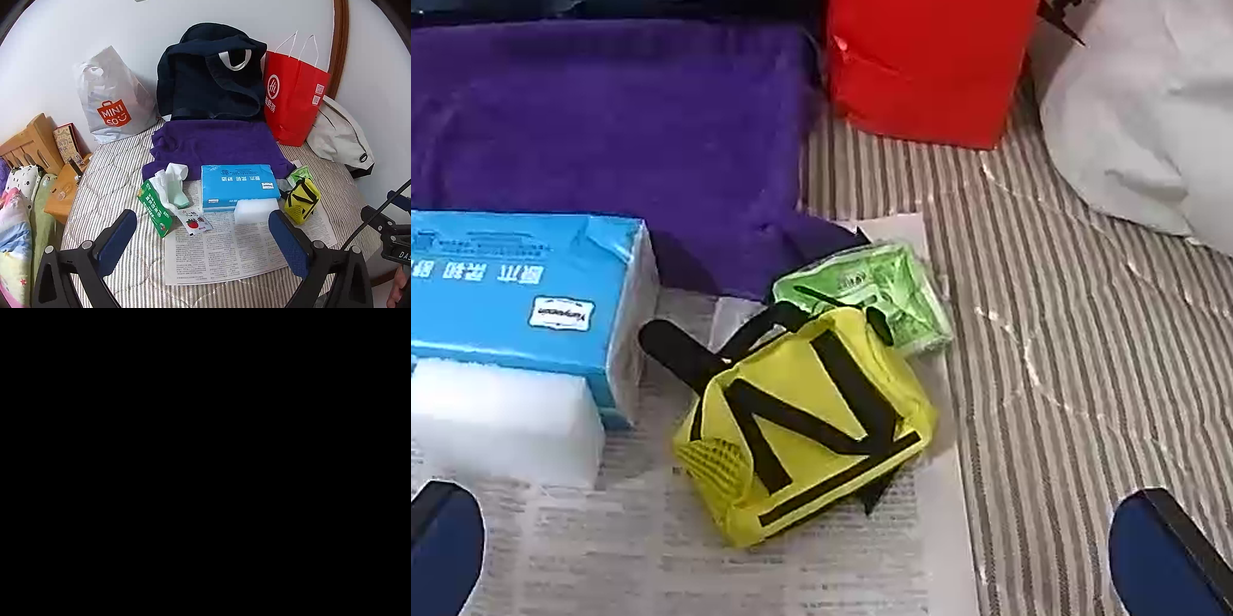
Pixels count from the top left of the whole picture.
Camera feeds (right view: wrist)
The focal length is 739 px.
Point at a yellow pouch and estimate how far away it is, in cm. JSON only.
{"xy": [802, 423], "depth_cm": 30.7}
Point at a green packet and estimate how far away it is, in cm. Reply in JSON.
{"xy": [867, 292], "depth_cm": 34.4}
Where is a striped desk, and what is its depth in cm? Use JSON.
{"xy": [1143, 375], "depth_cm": 35.3}
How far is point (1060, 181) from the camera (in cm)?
45.1
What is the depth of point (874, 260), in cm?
35.5
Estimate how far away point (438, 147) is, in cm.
44.5
